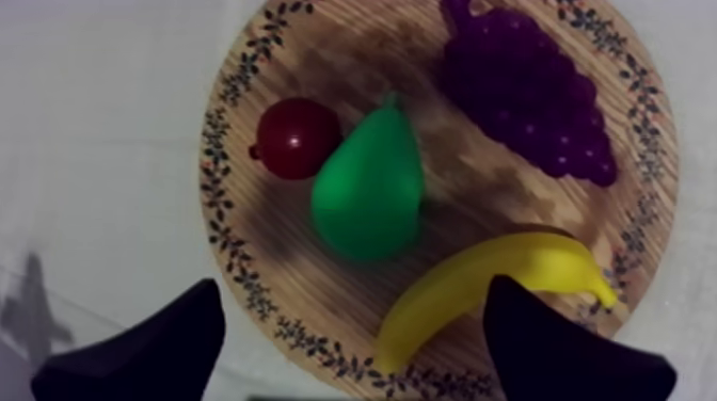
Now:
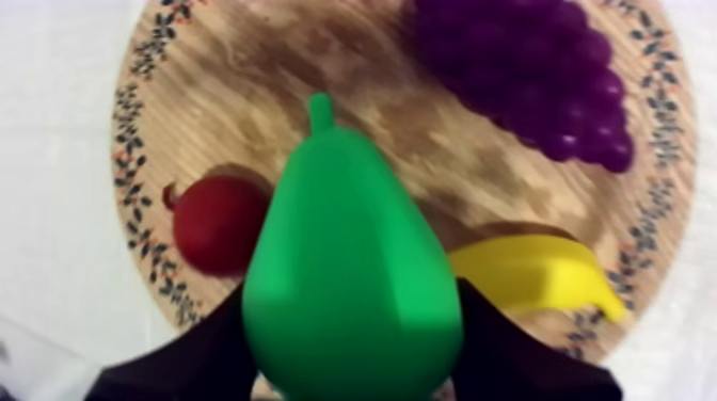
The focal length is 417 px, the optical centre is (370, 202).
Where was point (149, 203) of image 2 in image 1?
[231, 206]
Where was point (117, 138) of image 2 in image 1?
[206, 151]
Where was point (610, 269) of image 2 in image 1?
[605, 267]
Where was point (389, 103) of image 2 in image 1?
[428, 131]
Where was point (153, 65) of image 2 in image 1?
[238, 94]
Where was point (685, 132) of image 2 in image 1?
[667, 153]
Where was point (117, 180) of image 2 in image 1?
[204, 186]
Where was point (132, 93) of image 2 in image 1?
[220, 116]
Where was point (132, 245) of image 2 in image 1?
[213, 240]
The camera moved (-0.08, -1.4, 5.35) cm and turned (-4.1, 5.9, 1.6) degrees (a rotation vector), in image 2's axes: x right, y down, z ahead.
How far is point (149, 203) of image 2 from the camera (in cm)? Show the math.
Same point in image 1: (231, 206)
Lens distortion: too large to triangulate
Depth: about 19.9 cm
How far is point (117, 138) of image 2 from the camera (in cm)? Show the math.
Same point in image 1: (206, 151)
Lens distortion: too large to triangulate
Depth: about 19.5 cm
